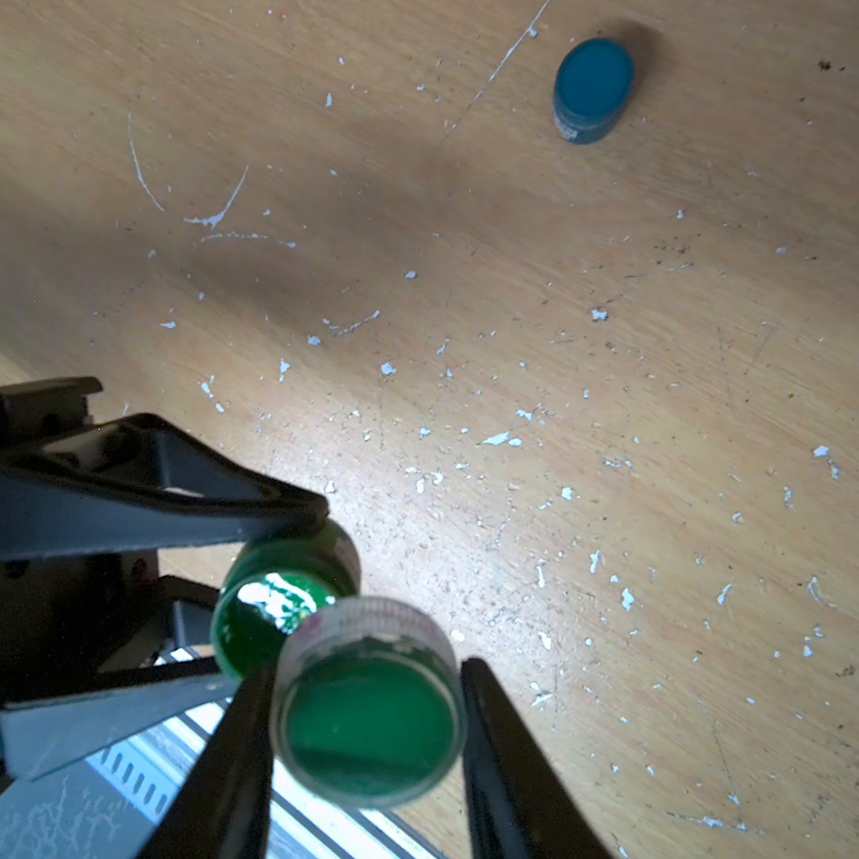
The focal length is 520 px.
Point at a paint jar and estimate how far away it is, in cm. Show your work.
Pixel: (368, 728)
Opposite edges: (272, 702), (463, 702)
Apparent span = 463 - 272 = 191 px
Real span ~ 2.9 cm
Distance = focal length * real span / apparent span = 520 * 2.9 / 191 = 7.9 cm
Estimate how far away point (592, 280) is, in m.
0.271
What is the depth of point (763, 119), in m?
0.242
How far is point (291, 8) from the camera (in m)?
0.306
